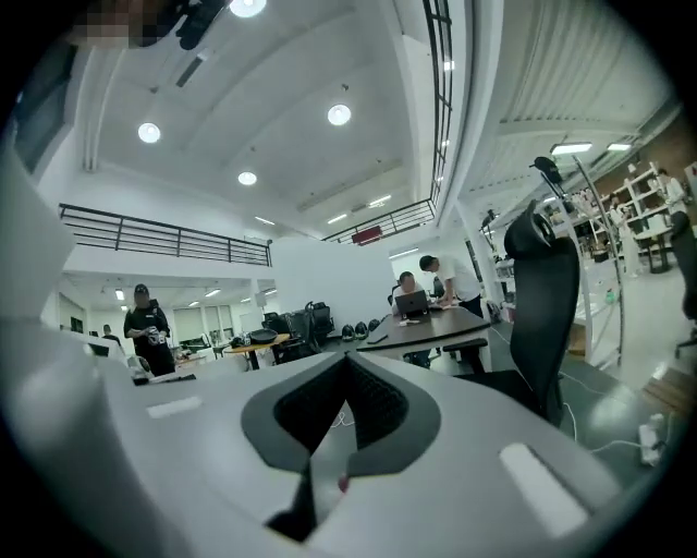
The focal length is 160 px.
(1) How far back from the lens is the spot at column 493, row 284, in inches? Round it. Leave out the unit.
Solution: 87
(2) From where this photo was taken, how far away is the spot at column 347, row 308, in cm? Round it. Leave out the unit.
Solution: 399
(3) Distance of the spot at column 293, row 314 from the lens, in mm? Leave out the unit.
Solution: 3927
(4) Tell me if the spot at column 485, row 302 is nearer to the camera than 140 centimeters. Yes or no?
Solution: no
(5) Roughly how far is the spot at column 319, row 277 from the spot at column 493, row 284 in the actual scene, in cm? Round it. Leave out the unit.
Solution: 382
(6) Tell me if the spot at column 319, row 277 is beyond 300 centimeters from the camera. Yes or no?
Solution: yes
